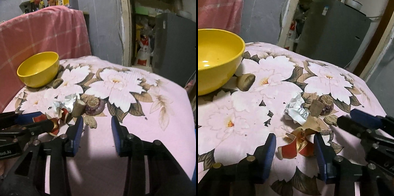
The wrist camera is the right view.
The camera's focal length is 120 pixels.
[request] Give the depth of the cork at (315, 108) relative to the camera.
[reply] 160 mm
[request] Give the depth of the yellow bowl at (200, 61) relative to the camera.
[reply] 156 mm
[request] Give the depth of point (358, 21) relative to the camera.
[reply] 809 mm
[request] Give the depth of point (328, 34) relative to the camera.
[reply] 890 mm
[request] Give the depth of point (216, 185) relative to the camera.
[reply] 43 mm
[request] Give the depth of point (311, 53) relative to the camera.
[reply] 1073 mm
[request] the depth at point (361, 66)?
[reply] 851 mm
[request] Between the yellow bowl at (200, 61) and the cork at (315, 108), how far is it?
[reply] 223 mm
